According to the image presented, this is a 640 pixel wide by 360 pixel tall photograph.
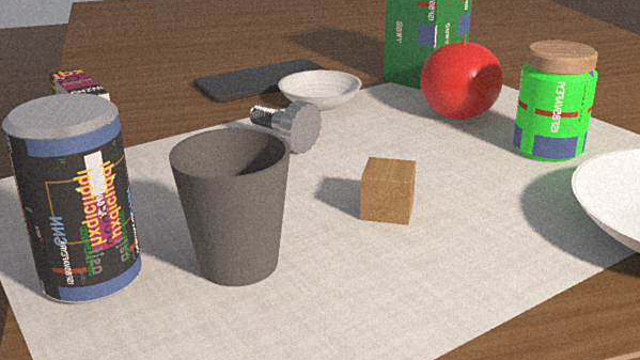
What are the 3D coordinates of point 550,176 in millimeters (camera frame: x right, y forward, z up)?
(200, 587, 3)

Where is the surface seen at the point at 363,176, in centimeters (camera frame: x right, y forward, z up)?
(3.3, 51.0, 0.3)

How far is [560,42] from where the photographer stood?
1.993 ft

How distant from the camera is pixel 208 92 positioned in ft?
2.505

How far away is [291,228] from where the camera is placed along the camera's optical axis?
1.699 feet

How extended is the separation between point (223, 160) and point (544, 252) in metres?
0.236

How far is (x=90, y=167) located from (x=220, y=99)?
1.194ft

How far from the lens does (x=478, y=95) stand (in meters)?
0.661

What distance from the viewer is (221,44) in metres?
0.959

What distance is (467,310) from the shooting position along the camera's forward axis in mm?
428

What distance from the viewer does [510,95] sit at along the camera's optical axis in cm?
76.3

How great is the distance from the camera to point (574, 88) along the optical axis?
0.573 meters

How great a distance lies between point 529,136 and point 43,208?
410 millimetres

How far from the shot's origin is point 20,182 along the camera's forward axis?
0.402 meters

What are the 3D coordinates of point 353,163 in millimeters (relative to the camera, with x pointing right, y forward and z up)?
(30, 614, 15)

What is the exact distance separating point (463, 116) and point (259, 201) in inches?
13.00
